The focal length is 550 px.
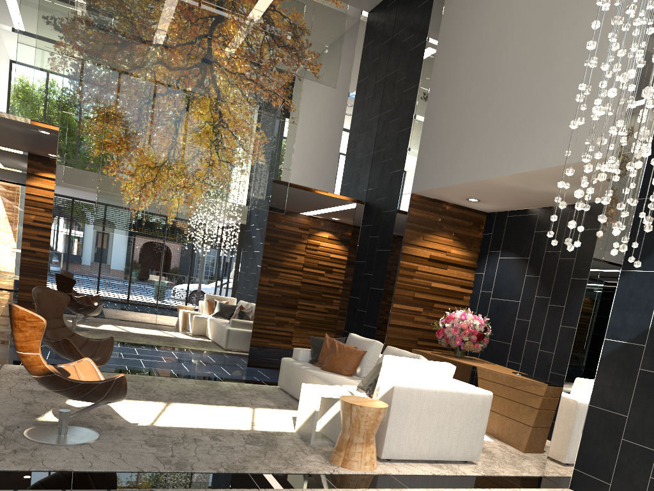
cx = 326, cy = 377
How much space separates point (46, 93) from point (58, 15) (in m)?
0.81

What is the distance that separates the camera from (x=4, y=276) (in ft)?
48.5

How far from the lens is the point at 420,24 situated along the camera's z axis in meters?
7.57

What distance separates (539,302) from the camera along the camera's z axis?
691cm

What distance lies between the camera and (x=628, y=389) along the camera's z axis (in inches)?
168

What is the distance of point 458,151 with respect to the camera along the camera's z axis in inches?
258

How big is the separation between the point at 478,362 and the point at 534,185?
85.8 inches

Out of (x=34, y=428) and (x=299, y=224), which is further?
(x=299, y=224)

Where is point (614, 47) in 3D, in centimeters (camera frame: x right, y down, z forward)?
(148, -170, 284)

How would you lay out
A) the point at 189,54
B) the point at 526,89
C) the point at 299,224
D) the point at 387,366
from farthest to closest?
1. the point at 299,224
2. the point at 189,54
3. the point at 526,89
4. the point at 387,366

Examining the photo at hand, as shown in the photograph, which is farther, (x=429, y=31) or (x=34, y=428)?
(x=429, y=31)

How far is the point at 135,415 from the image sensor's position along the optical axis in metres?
4.79

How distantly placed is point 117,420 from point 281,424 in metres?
1.50

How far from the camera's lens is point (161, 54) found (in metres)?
6.32

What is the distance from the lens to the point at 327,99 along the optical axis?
8095 mm

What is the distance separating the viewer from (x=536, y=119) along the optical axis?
5.42 m

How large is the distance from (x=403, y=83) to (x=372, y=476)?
6.19 metres

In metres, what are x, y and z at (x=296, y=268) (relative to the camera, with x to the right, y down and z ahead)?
(-0.65, -2.27, 11.48)

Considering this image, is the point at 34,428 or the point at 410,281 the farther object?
the point at 410,281

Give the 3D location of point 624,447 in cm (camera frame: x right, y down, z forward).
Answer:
(231, 54, 427)

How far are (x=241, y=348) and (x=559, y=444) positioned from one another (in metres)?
4.95

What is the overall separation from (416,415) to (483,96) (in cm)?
396

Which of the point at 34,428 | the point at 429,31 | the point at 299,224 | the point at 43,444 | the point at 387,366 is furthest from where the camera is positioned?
the point at 299,224
